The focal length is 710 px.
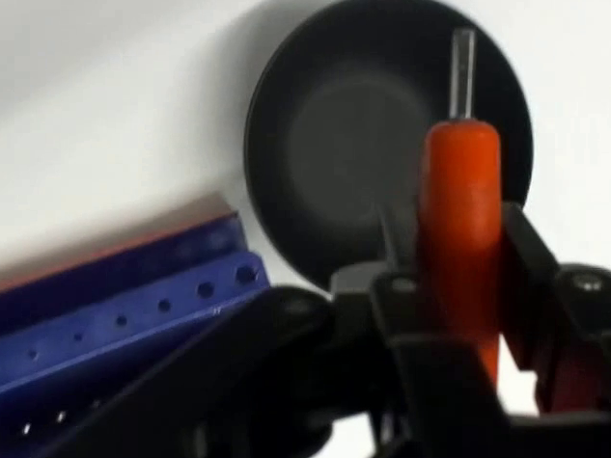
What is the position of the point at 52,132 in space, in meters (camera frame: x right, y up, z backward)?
(-0.147, 0.056, -0.421)

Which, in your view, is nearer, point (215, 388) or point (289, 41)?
point (215, 388)

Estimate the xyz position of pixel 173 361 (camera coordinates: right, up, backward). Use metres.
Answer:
(-0.019, -0.019, -0.105)

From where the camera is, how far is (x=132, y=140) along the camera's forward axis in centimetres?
43.0

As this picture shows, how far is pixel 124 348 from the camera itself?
379mm

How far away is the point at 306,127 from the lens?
1.452ft

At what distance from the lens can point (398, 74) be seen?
0.443 m

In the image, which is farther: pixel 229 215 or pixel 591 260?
pixel 591 260

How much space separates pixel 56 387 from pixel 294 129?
201mm

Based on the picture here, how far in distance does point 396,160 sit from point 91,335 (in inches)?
8.45

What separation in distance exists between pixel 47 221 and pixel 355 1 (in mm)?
219

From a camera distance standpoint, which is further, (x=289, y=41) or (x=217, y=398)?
(x=289, y=41)

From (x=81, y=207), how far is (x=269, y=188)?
0.367 feet

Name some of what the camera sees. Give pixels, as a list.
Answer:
- short bright metal stub (462,75)

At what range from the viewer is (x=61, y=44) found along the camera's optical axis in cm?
41.8

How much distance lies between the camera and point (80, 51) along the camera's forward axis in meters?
0.420

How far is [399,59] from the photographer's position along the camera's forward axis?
43.4 centimetres

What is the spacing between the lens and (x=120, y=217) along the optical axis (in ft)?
1.417
